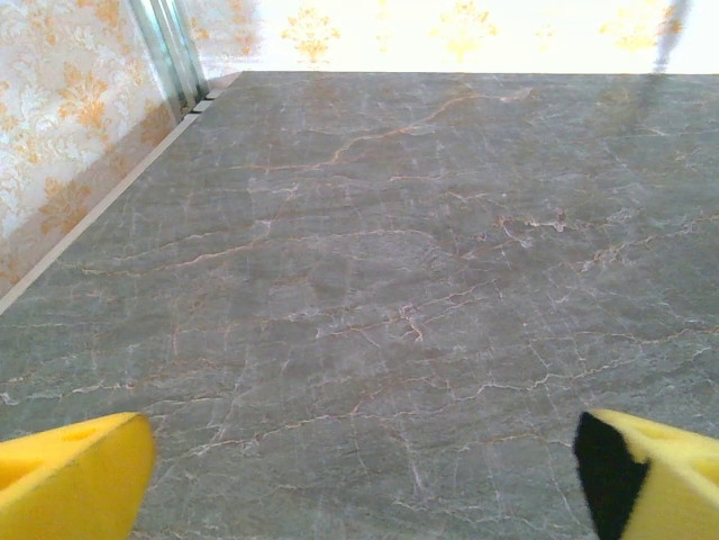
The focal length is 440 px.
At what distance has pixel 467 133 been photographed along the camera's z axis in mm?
335

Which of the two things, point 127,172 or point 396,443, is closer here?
point 396,443

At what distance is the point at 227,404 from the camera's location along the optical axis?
7.56 inches

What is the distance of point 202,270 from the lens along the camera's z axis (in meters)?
0.254

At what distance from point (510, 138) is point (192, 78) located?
34.1 cm

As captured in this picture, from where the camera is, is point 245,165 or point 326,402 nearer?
point 326,402

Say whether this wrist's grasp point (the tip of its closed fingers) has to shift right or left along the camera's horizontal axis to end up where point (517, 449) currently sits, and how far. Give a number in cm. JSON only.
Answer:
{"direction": "right", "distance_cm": 6.1}

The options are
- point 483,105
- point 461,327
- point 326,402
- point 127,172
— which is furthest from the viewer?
point 127,172

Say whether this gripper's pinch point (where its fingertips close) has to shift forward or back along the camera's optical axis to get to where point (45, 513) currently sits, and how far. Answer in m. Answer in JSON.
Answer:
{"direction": "back", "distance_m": 0.028}

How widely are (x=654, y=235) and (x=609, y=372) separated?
0.332 feet

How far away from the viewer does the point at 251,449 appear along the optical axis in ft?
0.580

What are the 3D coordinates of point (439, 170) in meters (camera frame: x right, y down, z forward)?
(0.059, -0.069, 0.303)

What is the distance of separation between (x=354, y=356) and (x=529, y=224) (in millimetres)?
132

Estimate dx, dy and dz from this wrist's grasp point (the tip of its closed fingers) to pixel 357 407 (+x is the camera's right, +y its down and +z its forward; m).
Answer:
(0.000, 0.023, 0.092)

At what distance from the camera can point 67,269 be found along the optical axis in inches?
10.46

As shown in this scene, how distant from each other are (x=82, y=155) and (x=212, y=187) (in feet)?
0.503

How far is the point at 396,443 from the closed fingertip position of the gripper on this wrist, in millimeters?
88

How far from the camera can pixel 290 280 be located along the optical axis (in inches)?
9.51

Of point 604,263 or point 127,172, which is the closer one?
point 604,263

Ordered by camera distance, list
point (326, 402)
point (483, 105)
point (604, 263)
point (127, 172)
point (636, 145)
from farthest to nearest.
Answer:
point (127, 172), point (483, 105), point (636, 145), point (604, 263), point (326, 402)

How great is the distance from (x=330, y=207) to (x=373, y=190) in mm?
31

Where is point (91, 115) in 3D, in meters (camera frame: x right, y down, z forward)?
(-0.229, -0.136, 0.383)

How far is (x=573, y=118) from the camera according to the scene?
1.105ft

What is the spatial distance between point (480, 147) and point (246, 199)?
0.558ft

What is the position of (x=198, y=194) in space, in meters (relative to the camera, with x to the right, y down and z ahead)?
(-0.109, -0.054, 0.310)

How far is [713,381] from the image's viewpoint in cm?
17.9

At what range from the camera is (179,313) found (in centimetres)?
23.2
